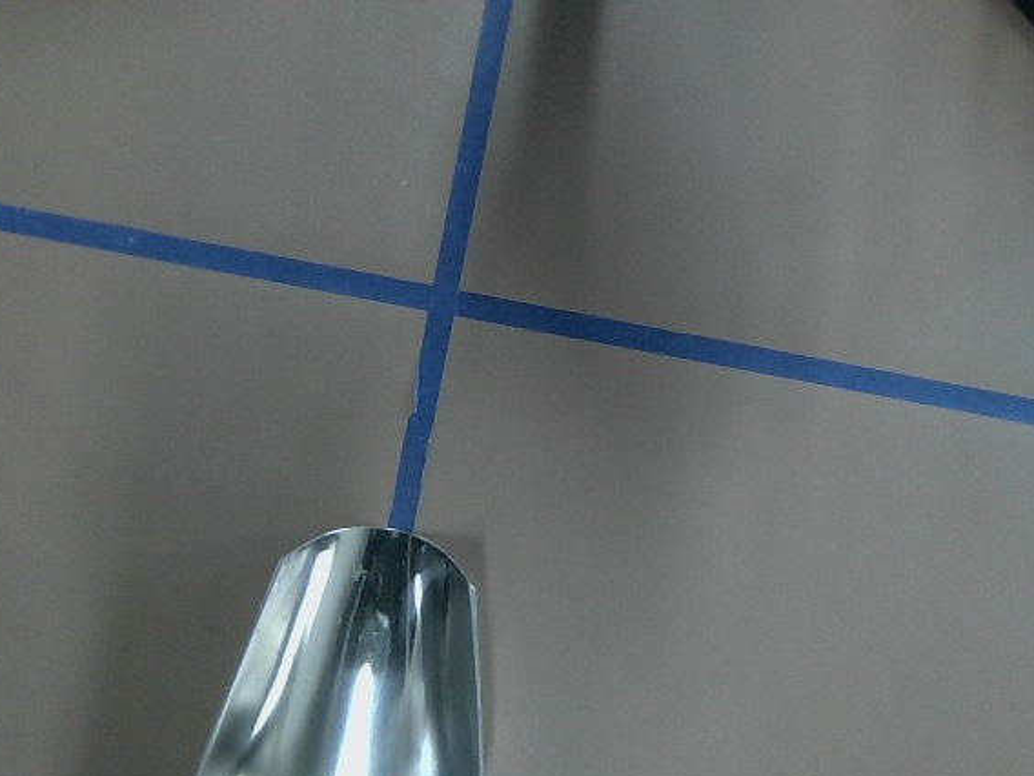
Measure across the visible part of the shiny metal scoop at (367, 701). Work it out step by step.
Physical size: about 8.9 cm
Edges: (224, 701), (479, 701)
Size in pixels = 479 - 224 = 255 px
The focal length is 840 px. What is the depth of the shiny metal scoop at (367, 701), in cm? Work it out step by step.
Depth = focal length * physical size / size in pixels = 840 * 8.9 / 255 = 29.3 cm
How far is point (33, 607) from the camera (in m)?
0.312
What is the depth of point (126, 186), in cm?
31.5
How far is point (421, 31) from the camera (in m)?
0.322
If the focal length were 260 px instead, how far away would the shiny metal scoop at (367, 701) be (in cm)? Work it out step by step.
Depth = focal length * physical size / size in pixels = 260 * 8.9 / 255 = 9.1 cm
